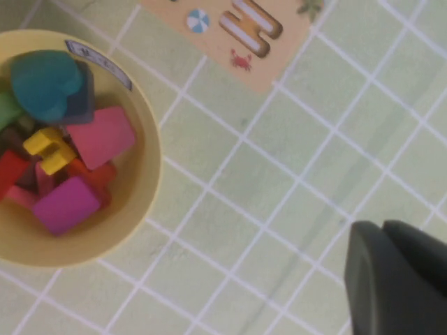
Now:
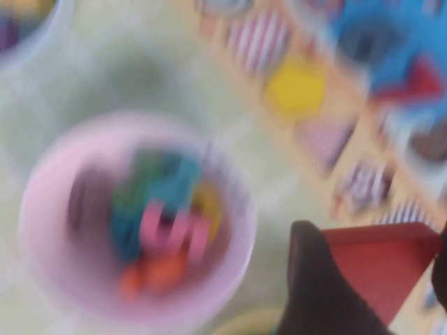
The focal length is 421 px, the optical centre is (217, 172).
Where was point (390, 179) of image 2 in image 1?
out of view
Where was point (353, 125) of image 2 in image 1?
out of view
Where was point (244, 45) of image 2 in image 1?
out of view
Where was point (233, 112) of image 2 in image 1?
out of view
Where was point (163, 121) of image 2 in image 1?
out of view
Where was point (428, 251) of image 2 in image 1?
moved
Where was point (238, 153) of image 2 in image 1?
out of view
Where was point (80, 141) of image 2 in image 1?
out of view
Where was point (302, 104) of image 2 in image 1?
out of view
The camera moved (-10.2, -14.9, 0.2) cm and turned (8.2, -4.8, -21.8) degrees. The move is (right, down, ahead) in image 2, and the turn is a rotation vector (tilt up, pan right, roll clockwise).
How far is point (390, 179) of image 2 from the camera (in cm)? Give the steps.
Same point in image 1: out of view, so can't triangulate
Depth ≈ 26.5 cm
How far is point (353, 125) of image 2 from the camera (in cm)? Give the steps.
Same point in image 1: out of view, so can't triangulate
Depth ≈ 26.4 cm
